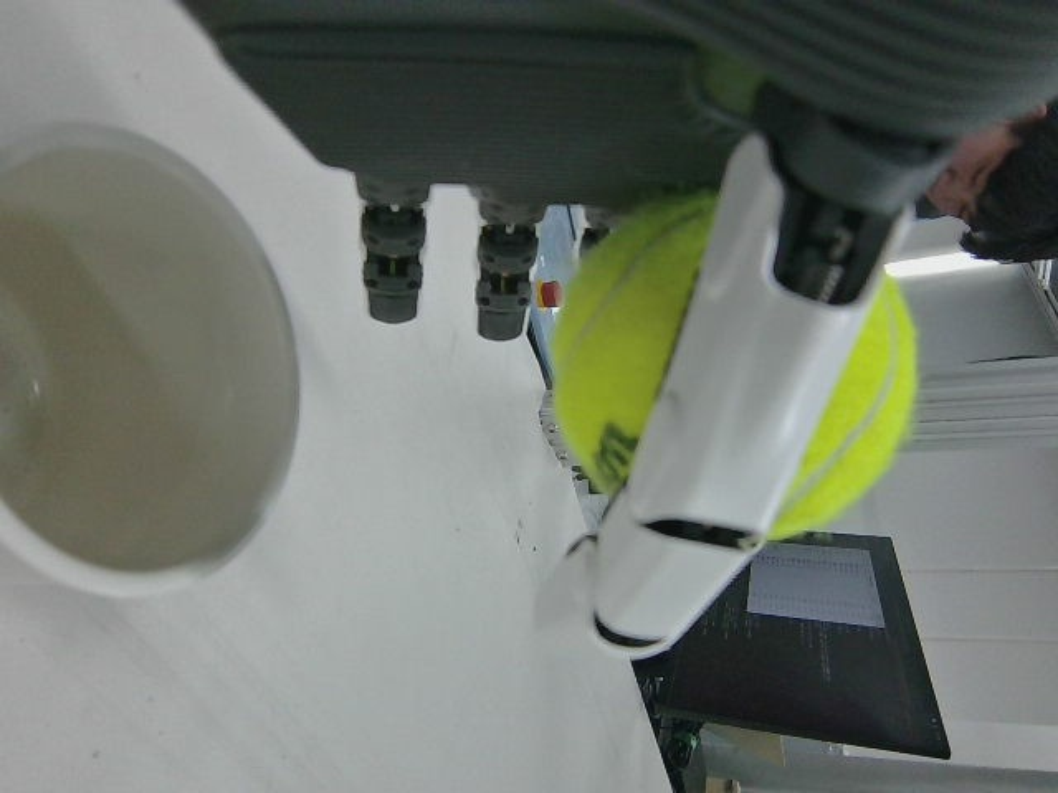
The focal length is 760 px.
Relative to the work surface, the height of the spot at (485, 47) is 189 mm.
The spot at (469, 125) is 182 mm above the work surface.
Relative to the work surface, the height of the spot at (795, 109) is 218 mm.
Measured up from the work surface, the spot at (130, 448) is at 39 mm.
